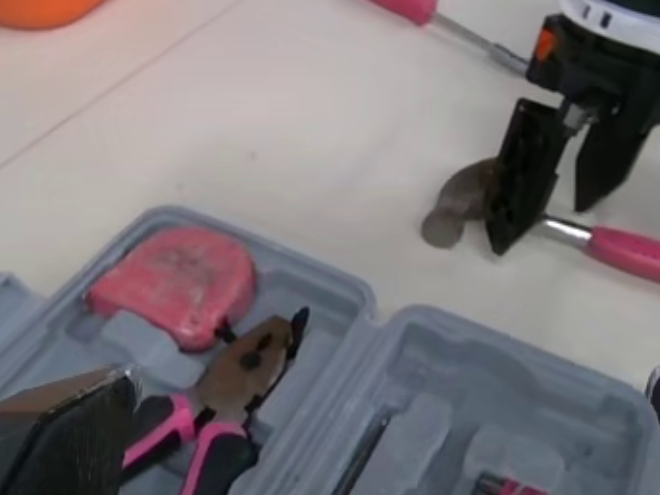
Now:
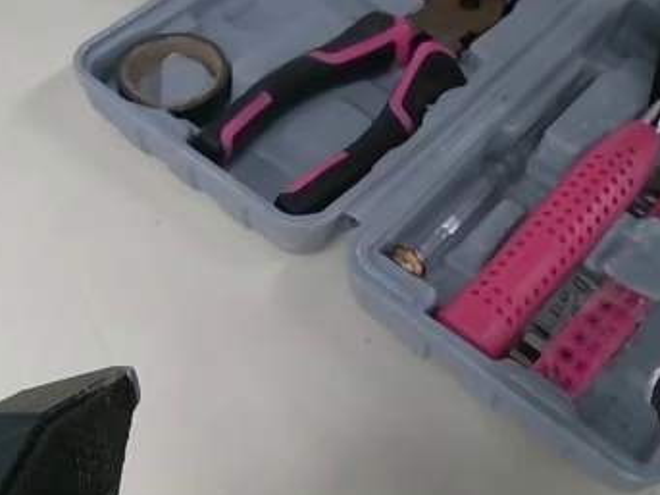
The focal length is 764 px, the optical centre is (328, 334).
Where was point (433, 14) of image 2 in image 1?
[215, 381]
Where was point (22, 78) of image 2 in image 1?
out of view
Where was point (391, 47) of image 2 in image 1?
[174, 435]
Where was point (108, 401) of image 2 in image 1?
on the gripper
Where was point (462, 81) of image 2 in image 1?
[253, 460]
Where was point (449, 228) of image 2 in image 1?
out of view
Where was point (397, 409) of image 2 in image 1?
out of view
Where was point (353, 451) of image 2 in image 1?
out of view
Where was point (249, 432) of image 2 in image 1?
out of view
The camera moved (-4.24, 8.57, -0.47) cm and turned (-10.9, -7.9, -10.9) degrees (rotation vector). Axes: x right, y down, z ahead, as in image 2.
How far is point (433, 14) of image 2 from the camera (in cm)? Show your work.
Same point in image 1: (215, 381)
Lens distortion: small
Corrected for the turn = (215, 381) rotated by (10.9, 7.9, 10.9) degrees = (327, 224)
Disparity in y = 224 - 14 = 210 px
Pixels from centre = 224 - 334 = -110 px
Depth = (focal length · move down - pixels from centre · move ahead) / disparity = (764 · 8.57 - (-110) · (-0.47)) / 210 = (6547.48 - 51.7) / 210 = 6495.78 / 210 = 30.9 cm
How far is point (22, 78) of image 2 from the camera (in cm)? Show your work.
Same point in image 1: out of view, so can't triangulate
Depth by eye ≈ 29.3 cm
